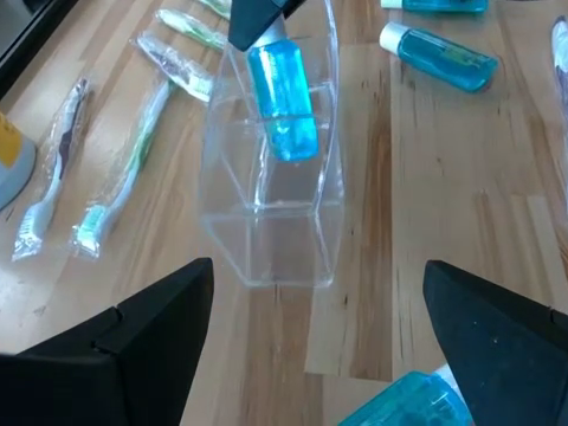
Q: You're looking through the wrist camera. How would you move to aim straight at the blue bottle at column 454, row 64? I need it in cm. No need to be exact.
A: 12cm to the right and 6cm up, then it's aligned.
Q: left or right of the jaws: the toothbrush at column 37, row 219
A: left
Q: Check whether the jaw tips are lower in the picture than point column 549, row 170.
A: Yes.
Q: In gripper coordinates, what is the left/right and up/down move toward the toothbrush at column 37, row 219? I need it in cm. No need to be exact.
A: Aligning the claw with the toothbrush at column 37, row 219 in the tool frame takes 20cm to the left and 5cm down.
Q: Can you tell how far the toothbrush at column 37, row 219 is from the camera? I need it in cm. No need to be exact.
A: 29cm or so.
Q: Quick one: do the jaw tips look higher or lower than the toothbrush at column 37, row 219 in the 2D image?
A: The jaw tips are lower in the 2D image.
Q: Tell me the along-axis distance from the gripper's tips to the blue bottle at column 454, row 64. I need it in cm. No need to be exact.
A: 21cm forward.
